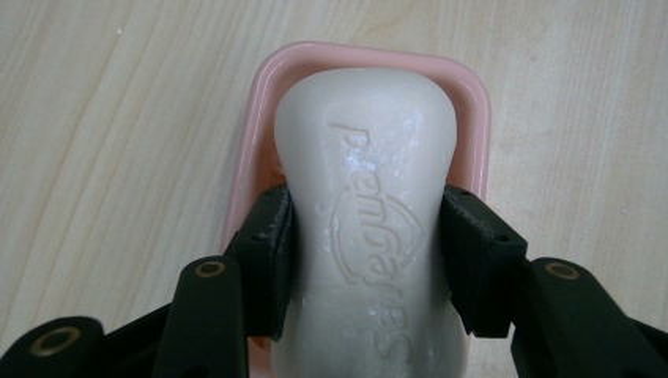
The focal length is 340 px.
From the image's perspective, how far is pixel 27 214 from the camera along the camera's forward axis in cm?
15.4

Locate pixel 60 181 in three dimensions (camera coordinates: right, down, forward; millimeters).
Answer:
(-125, -3, 155)

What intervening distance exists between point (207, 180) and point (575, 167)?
0.531 feet

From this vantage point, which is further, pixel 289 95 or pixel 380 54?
pixel 380 54

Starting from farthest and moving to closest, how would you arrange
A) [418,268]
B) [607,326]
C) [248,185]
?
[248,185] → [418,268] → [607,326]

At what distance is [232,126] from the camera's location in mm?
156

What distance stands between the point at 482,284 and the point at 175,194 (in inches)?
5.19

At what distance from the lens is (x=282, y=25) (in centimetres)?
16.1

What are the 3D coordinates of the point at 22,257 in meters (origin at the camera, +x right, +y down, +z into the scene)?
(-0.138, 0.031, 0.151)

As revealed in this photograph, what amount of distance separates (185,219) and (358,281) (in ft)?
0.350

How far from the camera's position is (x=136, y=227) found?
0.495ft

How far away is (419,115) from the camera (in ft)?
0.255

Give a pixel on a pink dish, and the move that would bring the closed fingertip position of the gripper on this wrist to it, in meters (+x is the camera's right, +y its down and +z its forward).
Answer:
[471,118], offset (0.038, -0.031, 0.007)

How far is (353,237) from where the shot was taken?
0.072 metres

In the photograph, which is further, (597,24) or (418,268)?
(597,24)

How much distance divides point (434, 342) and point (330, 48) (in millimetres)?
103

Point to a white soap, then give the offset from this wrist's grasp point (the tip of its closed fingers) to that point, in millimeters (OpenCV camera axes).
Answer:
[371, 181], offset (-2, -8, -39)

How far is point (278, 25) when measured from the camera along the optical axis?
0.161 m

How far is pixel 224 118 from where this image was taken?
156 mm
